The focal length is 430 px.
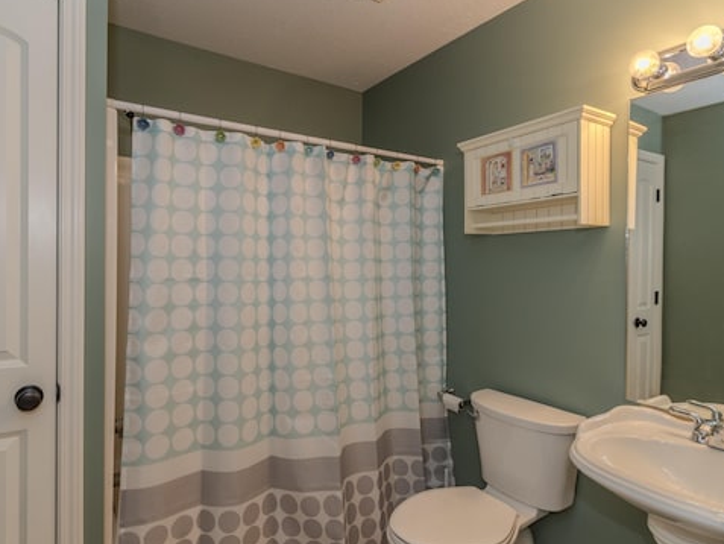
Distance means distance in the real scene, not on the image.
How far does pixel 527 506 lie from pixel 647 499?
2.36 ft

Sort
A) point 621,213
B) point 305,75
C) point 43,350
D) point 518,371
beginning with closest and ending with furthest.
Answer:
point 43,350
point 621,213
point 518,371
point 305,75

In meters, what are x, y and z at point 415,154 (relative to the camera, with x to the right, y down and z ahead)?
(0.30, -0.66, 2.38)

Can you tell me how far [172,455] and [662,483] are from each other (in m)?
1.53

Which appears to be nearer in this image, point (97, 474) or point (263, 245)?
point (97, 474)

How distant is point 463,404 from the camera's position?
204 cm

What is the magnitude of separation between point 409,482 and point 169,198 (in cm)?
166

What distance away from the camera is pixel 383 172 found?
2.05 m

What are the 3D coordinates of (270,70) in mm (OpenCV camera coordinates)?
(-527, -1167, 2455)

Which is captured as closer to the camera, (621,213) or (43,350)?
(43,350)

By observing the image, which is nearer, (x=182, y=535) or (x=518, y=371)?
(x=182, y=535)

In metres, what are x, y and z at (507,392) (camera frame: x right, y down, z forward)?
(0.64, 0.53, 1.89)

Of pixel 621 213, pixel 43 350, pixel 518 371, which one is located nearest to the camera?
pixel 43 350

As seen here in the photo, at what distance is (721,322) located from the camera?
1329 mm

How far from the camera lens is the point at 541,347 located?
5.80 ft

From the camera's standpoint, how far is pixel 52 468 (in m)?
1.23

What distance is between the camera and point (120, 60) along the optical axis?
80.2 inches

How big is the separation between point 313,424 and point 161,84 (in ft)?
5.97

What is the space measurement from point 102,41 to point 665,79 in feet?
5.84

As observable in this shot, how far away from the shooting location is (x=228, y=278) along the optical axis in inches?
63.5

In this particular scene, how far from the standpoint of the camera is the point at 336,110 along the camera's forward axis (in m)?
2.69

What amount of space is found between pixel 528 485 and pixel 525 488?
0.02 meters

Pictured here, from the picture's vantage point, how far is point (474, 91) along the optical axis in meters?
2.03
